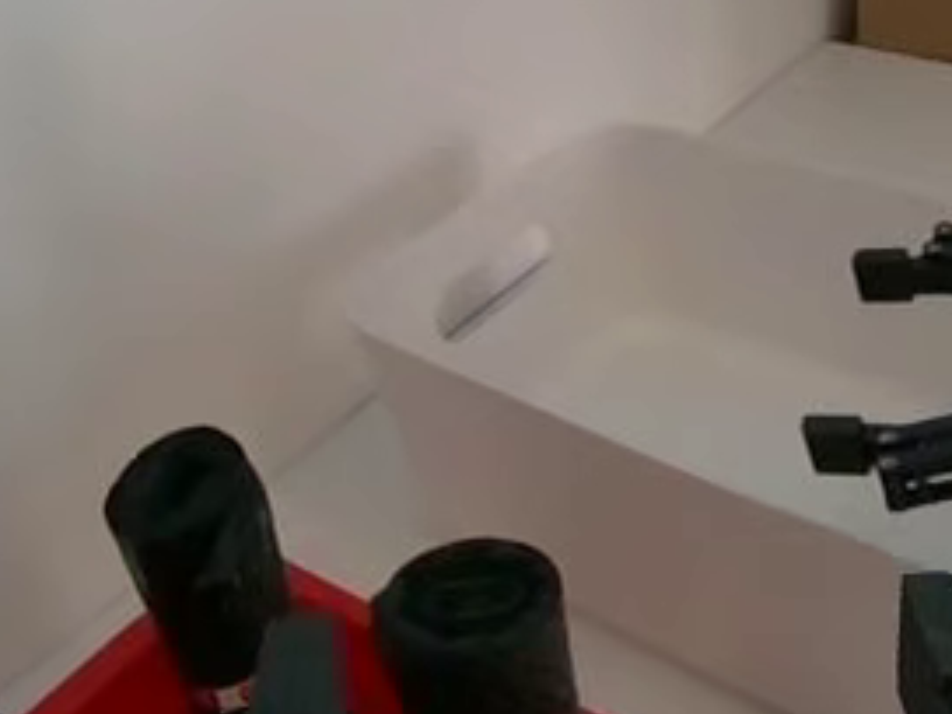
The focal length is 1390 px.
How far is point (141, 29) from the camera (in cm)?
54.0
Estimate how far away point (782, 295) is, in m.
0.654
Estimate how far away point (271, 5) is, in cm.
58.9
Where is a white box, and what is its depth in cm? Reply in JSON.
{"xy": [607, 348], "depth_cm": 69.7}
